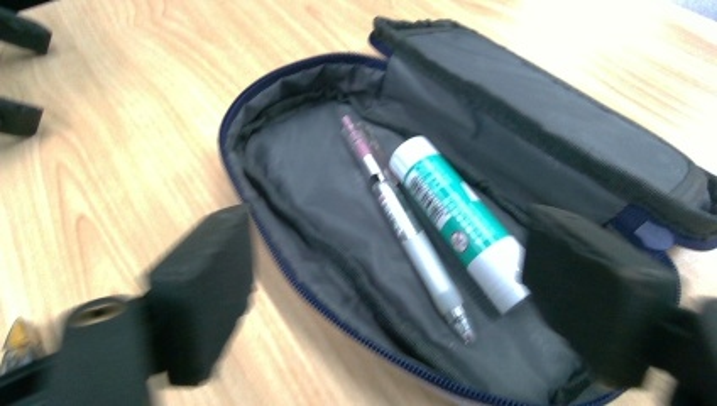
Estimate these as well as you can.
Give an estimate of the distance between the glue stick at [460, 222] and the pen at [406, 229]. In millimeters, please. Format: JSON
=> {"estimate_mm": 27}
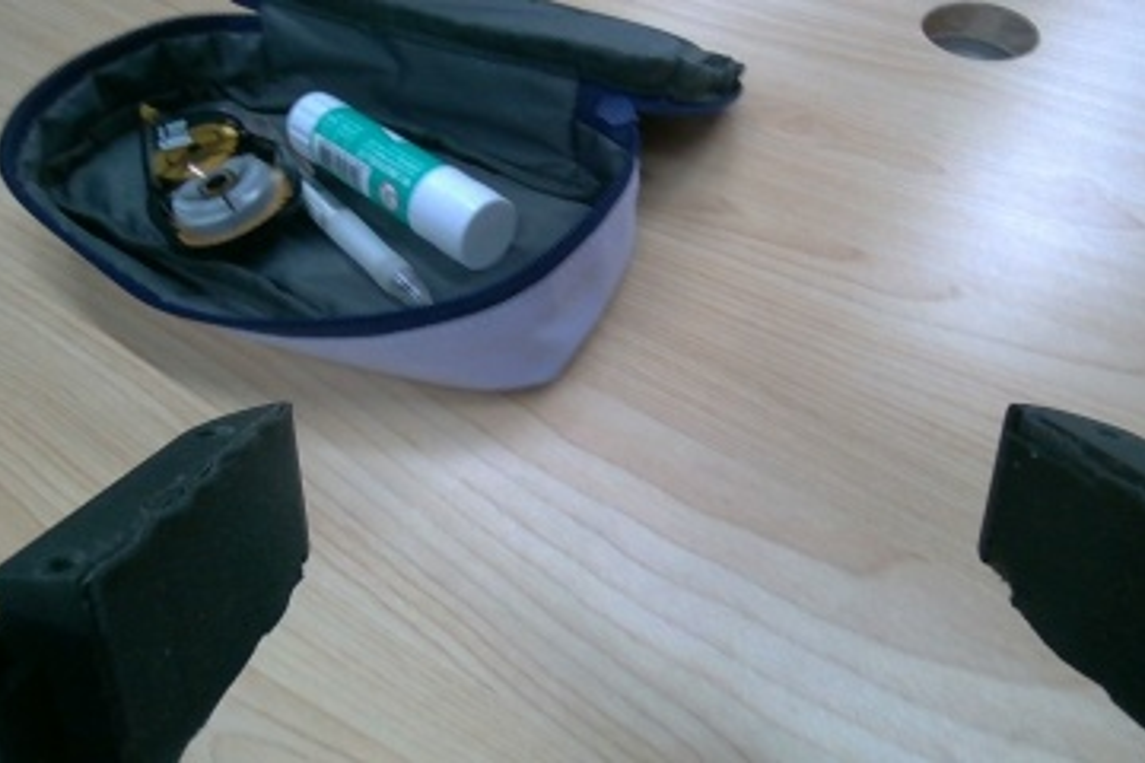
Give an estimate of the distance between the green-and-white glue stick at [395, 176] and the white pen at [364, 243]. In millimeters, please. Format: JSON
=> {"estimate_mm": 24}
